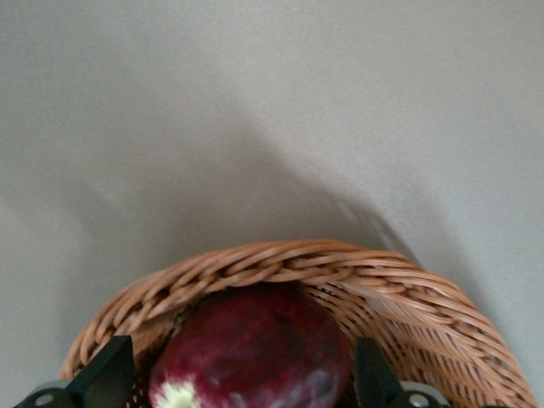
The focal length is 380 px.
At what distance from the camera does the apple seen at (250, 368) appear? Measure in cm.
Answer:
15.1 centimeters.
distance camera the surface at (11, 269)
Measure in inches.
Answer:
8.7 inches.
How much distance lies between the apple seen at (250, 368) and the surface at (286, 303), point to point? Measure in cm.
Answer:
3.3 centimeters.
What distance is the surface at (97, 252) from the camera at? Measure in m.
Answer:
0.220 meters.
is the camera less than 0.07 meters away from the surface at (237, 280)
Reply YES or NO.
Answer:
NO.
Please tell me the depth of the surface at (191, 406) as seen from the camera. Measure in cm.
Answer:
15.0 centimeters.
